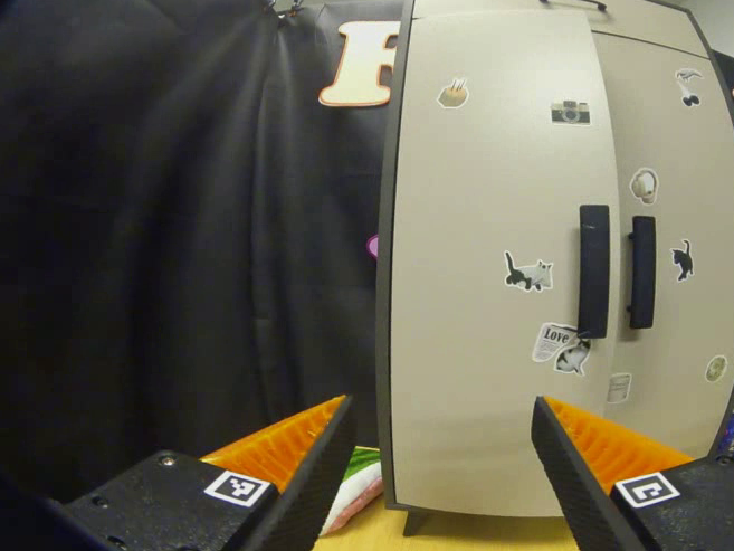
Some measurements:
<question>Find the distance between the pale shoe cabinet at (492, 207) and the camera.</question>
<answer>Estimated at 13.5 in.</answer>
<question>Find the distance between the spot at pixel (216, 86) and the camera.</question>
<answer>Estimated at 24.9 in.</answer>
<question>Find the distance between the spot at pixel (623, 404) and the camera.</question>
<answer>Estimated at 13.3 in.</answer>
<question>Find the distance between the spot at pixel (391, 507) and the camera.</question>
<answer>Estimated at 16.2 in.</answer>
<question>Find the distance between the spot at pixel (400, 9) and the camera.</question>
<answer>Estimated at 27.1 in.</answer>
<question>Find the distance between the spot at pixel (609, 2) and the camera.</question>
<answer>Estimated at 12.2 in.</answer>
